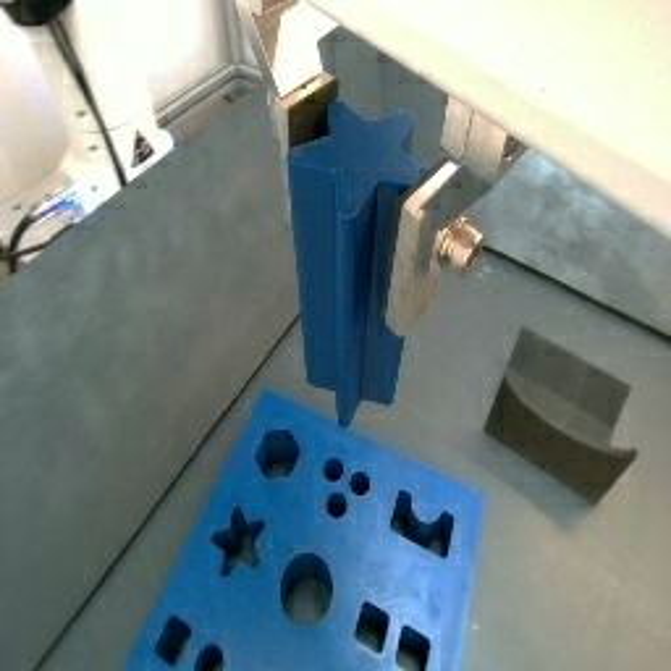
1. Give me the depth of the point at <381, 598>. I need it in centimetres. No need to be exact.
Around 32 centimetres.
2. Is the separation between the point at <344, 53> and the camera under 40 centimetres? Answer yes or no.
No.
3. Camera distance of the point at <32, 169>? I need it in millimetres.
I'd say 783 millimetres.
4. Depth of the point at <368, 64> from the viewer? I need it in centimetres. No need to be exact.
The camera is 65 centimetres from the point at <368, 64>.
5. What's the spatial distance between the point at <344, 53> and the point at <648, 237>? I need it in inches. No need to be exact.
Approximately 18 inches.
